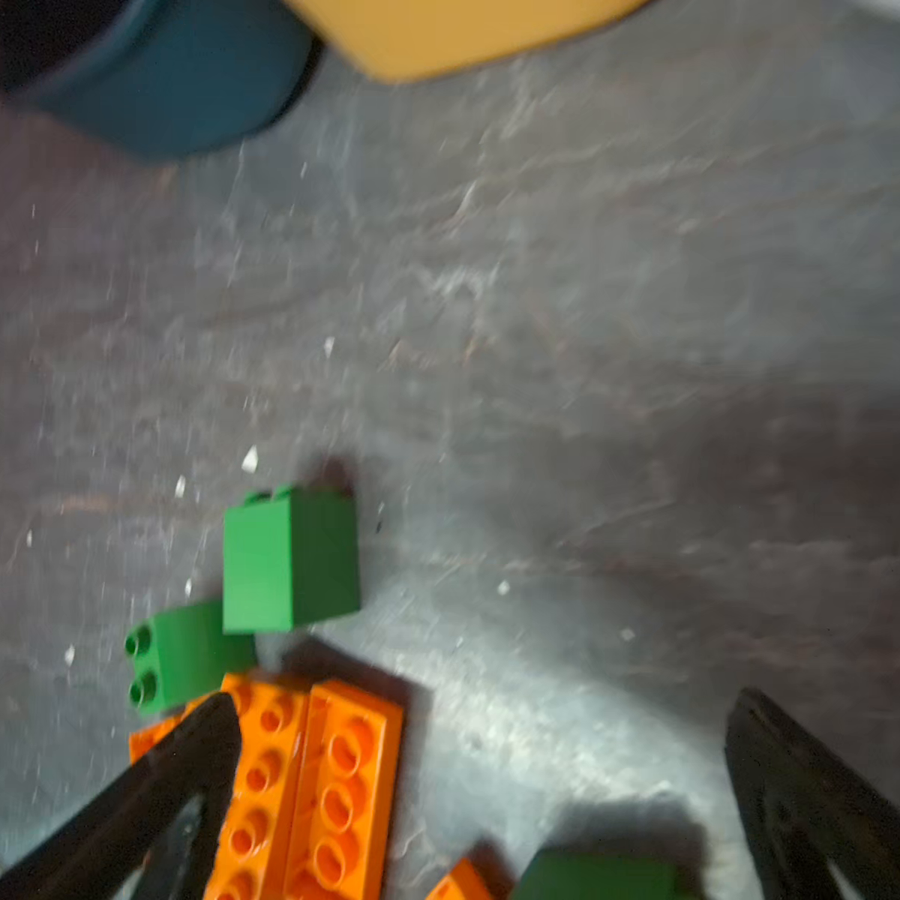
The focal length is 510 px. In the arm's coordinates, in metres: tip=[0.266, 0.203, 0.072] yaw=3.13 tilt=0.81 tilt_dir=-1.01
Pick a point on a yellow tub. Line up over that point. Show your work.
Yellow tub: pixel (406, 39)
Where the gripper would land: (572, 659)
Gap right in the image ≈ -0.037 m
Gap up in the image ≈ 0.183 m
Image right, in the arm's axes = (cos(yaw), sin(yaw)) = (cos(3.13), sin(3.13)) = (-1.000, 0.012)
Image up, in the arm's axes = (-sin(yaw), cos(yaw)) = (-0.012, -1.000)
Move = gap right × image right + gap up × image up = -0.037 × (-1.000, 0.012) + 0.183 × (-0.012, -1.000) = (0.035, -0.183) m
Goal = tip + move = (0.266, 0.203) + (0.035, -0.183) = (0.301, 0.020) m
Distance to move = √(0.035² + (-0.183)²) = 0.186 m
Lined up to begin with (within 0.02 m)? 0.186 ≥ 0.02, so no
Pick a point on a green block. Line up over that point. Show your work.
Green block: pixel (292, 545)
Where the gripper would land: (572, 659)
Gap right in the image ≈ -0.079 m
Gap up in the image ≈ 0.030 m
Image right, in the arm's axes = (cos(yaw), sin(yaw)) = (cos(3.13), sin(3.13)) = (-1.000, 0.012)
Image up, in the arm's axes = (-sin(yaw), cos(yaw)) = (-0.012, -1.000)
Move = gap right × image right + gap up × image up = -0.079 × (-1.000, 0.012) + 0.030 × (-0.012, -1.000) = (0.079, -0.031) m
Goal = tip + move = (0.266, 0.203) + (0.079, -0.031) = (0.345, 0.172) m
Distance to move = √(0.079² + (-0.031)²) = 0.085 m
Lined up to begin with (within 0.02 m)? 0.085 ≥ 0.02, so no
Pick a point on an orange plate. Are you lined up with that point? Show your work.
Orange plate: pixel (352, 729)
Where the gripper would land: (572, 659)
Gap right in the image ≈ -0.072 m
Gap up in the image ≈ -0.026 m
Image right, in the arm's axes = (cos(yaw), sin(yaw)) = (cos(3.13), sin(3.13)) = (-1.000, 0.012)
Image up, in the arm's axes = (-sin(yaw), cos(yaw)) = (-0.012, -1.000)
Move = gap right × image right + gap up × image up = -0.072 × (-1.000, 0.012) + (-0.026) × (-0.012, -1.000) = (0.072, 0.025) m
Goal = tip + move = (0.266, 0.203) + (0.072, 0.025) = (0.338, 0.228) m
Distance to move = √(0.072² + 0.025²) = 0.076 m
Lined up (within 0.02 m)? 0.076 ≥ 0.02, so no
